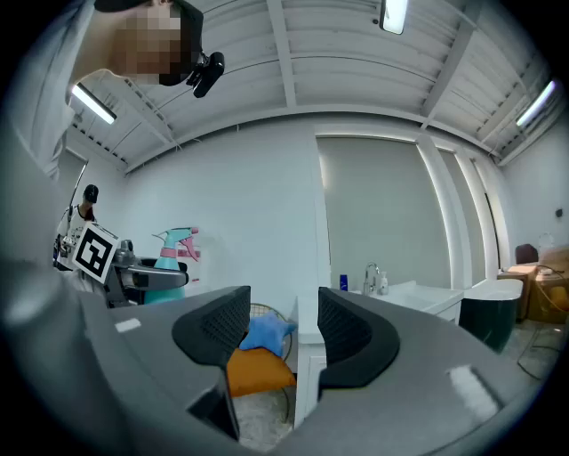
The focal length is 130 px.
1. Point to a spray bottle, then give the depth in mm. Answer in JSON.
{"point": [174, 251], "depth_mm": 213}
